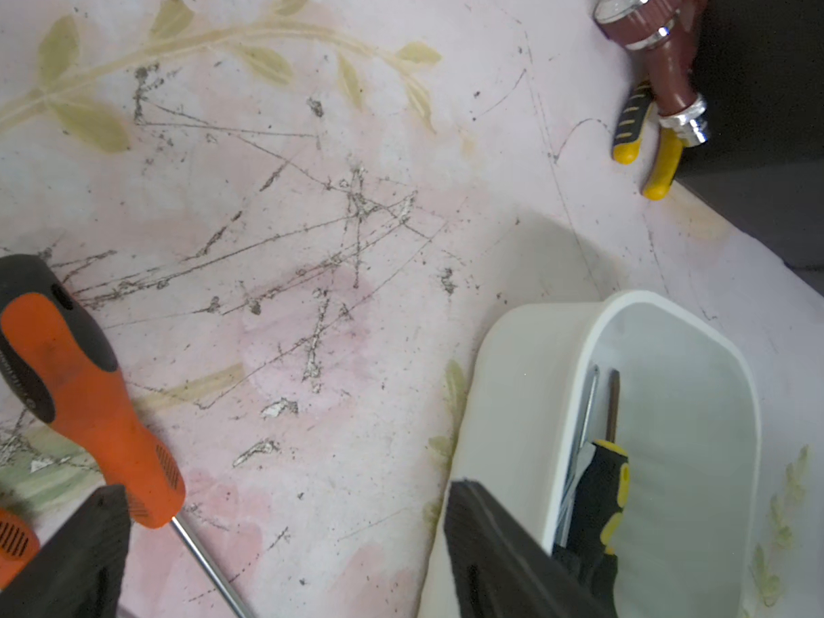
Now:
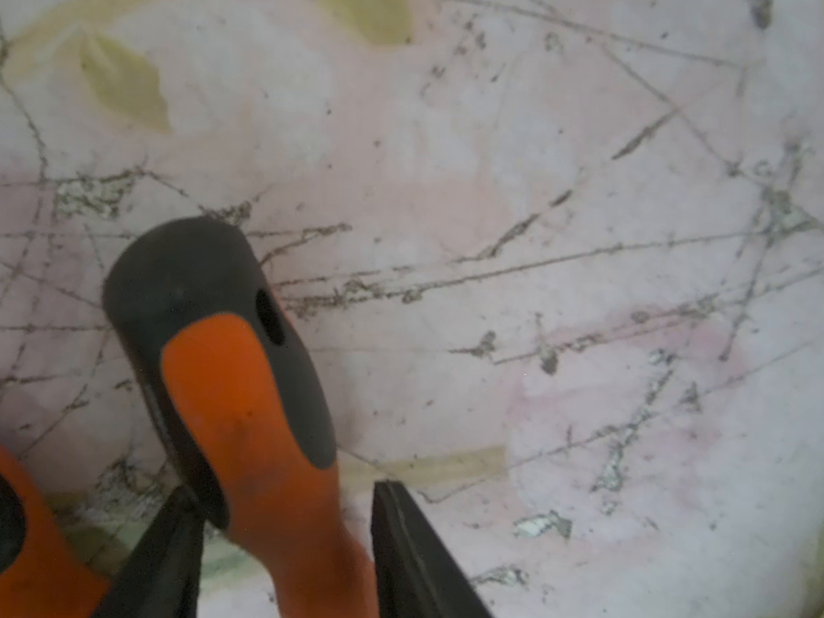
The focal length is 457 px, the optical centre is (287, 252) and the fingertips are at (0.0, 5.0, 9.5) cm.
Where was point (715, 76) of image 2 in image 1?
[303, 142]
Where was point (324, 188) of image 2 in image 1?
[95, 232]
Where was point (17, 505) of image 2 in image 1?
out of view
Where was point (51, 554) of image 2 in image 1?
out of view
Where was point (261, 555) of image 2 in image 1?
[80, 432]
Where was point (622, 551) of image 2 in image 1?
[333, 414]
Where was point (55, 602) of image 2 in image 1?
out of view
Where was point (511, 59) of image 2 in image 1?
[189, 149]
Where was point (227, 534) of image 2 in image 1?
[55, 425]
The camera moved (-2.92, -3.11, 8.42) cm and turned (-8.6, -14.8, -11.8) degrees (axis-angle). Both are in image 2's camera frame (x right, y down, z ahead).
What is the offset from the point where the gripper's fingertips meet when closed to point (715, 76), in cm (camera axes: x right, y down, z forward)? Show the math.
In image 1: (303, 142)
Lens distortion: small
Without the rotation = (303, 142) rotated by (8.6, 14.8, 11.8) degrees = (461, 78)
Shift in x = 461 - 715 = -254 px
Pixels from centre = 461 - 287 = 174 px
Depth = (focal length × move right - pixels from centre × move ahead) / shift = (457 × (-2.92) - 174 × 8.42) / (-254) = (-1334.44 - 1465.08) / (-254) = -2799.52 / (-254) = 11.0 cm
Right of the camera ≈ 10.4 cm
Down from the camera ≈ -4.0 cm
From the fingertips = (right, down, depth) - fingertips = (10.4, -4.0, 11.0) - (0.0, 5.0, 9.5) = (10.4, -9.0, 1.5) cm
Would closing now pinch that exact spot? no
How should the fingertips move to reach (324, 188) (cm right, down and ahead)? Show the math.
In image 1: (95, 232)
Lens distortion: small
Without the rotation = (95, 232) rotated by (8.6, 14.8, 11.8) degrees = (234, 141)
Shift in x = 234 - 324 = -90 px
Pixels from centre = 234 - 287 = -53 px
Depth = (focal length × move right - pixels from centre × move ahead) / shift = (457 × (-2.92) - (-53) × 8.42) / (-90) = (-1334.44 - (-446.26)) / (-90) = -888.18 / (-90) = 9.9 cm
Right of the camera = (x - centre x) × depth / focal length = (324 - 287) × 9.9 / 457 = 0.8 cm
Down from the camera = (y - centre y) × depth / focal length = (188 - 252) × 9.9 / 457 = -1.4 cm
From the fingertips = (right, down, depth) - fingertips = (0.8, -1.4, 9.9) - (0.0, 5.0, 9.5) = (0.8, -6.4, 0.4) cm
Would closing now pinch that exact spot? no
